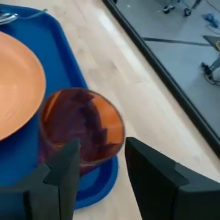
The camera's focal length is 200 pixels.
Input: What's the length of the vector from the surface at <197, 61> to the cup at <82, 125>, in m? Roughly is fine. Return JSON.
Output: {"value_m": 2.86}
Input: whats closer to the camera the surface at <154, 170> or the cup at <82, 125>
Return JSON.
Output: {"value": "surface at <154, 170>"}
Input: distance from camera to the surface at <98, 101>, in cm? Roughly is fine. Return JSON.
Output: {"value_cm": 21}
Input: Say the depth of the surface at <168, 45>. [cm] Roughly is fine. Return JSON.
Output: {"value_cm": 272}
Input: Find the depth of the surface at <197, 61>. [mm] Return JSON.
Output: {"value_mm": 2751}
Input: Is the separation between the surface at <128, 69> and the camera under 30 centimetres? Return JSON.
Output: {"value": false}
